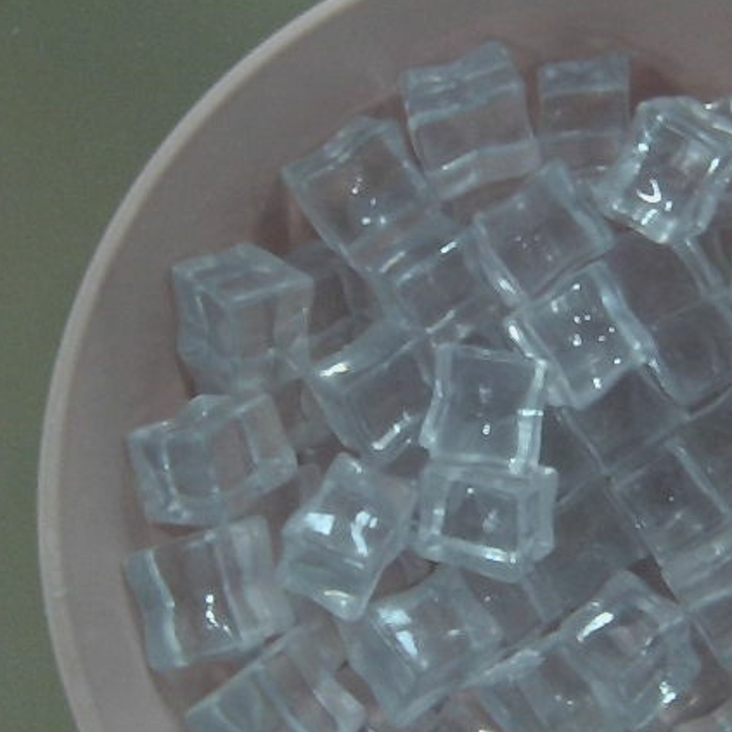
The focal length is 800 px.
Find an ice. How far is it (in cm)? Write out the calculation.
Location: (206, 462)
Opposite edges: (137, 489), (283, 430)
Span in the image = sqrt((283 - 137)**2 + (489 - 430)**2) = 157 px
True span ~ 3.0 cm
Depth = focal length * true span / span in the image = 800 * 3.0 / 157 = 15.3 cm
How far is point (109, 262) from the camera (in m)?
0.140
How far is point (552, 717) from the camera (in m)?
0.163
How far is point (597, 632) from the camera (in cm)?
16.9
